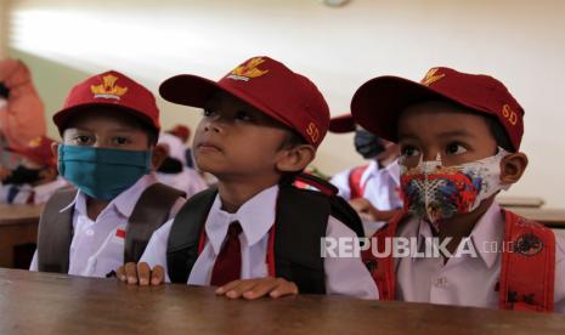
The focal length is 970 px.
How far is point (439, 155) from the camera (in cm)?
139.4
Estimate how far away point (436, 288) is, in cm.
139.4
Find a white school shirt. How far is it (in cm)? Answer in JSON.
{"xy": [256, 247], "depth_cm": 137.9}
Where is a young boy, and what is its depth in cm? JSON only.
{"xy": [254, 193], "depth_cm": 144.4}
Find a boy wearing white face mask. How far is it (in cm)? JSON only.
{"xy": [458, 197], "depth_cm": 139.6}
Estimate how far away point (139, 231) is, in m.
1.635
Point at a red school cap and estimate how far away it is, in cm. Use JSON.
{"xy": [435, 86], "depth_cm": 138.9}
